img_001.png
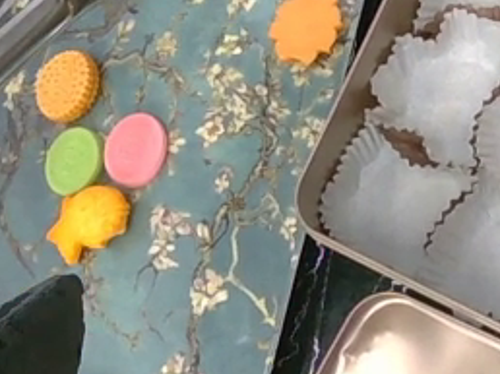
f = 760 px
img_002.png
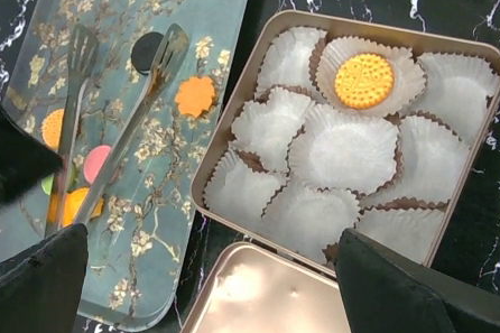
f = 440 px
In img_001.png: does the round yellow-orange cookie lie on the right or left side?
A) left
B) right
A) left
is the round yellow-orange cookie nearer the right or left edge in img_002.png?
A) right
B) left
A) right
